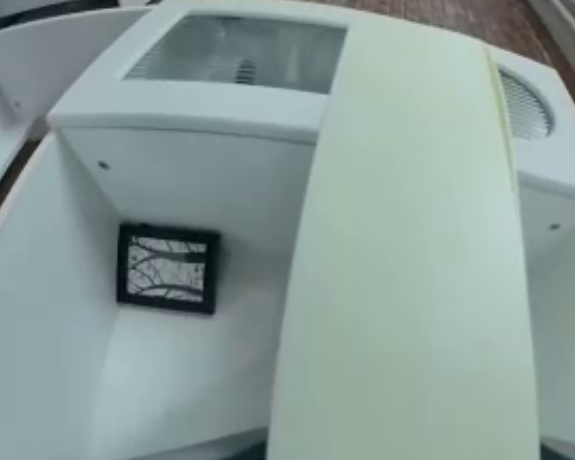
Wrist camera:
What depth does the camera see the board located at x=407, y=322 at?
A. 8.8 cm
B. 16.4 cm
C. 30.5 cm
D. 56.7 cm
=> A
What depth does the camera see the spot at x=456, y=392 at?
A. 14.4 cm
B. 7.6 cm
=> B
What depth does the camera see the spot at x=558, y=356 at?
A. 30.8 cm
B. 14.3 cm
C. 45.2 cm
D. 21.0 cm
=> A
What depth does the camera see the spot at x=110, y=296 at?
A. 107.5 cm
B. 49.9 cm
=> B
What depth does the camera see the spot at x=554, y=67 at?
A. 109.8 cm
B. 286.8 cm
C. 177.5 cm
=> A
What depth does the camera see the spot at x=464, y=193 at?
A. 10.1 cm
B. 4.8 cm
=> A
